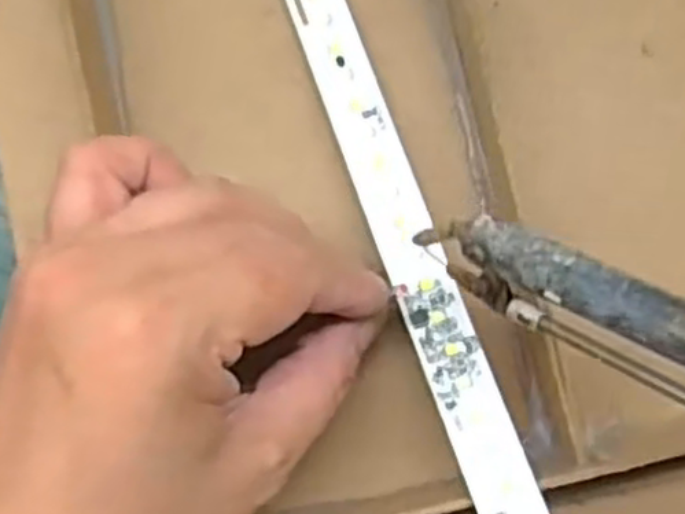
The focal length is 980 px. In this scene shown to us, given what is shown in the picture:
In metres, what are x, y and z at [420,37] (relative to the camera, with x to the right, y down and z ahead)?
(0.025, -0.069, 0.311)

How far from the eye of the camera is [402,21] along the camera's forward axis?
0.311m

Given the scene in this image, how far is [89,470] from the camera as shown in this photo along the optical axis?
0.214 m

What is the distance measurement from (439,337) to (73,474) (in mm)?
106

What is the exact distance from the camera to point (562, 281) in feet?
0.691

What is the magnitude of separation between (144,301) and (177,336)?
0.010 meters

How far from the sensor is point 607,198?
0.303 meters

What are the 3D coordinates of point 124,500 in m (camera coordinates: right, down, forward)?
(-0.047, 0.053, 0.218)

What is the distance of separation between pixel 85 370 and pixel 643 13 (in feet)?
0.685

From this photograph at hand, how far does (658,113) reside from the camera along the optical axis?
0.308 m

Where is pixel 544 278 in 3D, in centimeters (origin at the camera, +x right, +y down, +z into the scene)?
(4.5, 0.5, 21.4)

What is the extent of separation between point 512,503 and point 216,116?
5.75 inches

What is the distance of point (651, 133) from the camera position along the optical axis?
30.7 centimetres

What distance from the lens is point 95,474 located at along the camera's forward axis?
214mm

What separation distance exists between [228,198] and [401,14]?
9.3cm

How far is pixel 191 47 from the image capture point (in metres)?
0.312

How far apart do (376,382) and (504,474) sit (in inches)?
2.06

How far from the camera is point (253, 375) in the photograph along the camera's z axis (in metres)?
0.253
